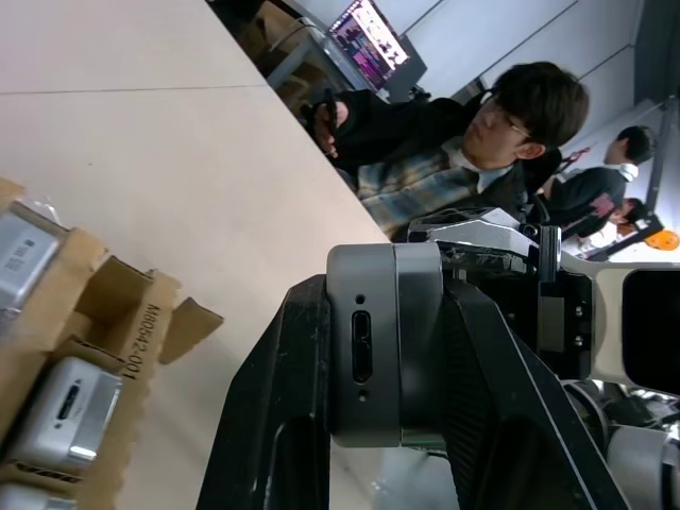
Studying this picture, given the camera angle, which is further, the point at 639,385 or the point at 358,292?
the point at 639,385

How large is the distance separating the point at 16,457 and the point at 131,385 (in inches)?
1.98

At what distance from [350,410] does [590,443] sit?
3.9 cm

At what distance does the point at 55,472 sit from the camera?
0.469 ft

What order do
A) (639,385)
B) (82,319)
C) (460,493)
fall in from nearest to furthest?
(460,493) → (639,385) → (82,319)

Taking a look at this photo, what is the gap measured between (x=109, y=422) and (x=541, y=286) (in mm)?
184

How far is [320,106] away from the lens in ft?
3.20

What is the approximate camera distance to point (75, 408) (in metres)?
0.16

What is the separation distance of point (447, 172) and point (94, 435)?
1.03m

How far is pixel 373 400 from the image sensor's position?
7.9cm

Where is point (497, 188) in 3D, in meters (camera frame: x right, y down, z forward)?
(0.404, -0.179, 1.080)

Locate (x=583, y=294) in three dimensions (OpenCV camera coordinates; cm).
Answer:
(9.9, 1.5, 16.9)

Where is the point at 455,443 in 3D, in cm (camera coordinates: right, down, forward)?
(2.0, 3.2, 7.1)

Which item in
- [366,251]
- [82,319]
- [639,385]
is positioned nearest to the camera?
[366,251]

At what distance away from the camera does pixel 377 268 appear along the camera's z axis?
86 millimetres

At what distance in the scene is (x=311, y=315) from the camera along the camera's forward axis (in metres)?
0.08

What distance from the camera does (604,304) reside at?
0.17m

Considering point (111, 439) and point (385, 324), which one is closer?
point (385, 324)

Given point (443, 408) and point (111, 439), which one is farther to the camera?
point (111, 439)

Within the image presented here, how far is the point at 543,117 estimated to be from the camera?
934 mm

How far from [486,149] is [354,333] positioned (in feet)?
3.48

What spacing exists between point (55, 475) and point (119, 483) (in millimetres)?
26

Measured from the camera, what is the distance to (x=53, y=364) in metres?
0.17
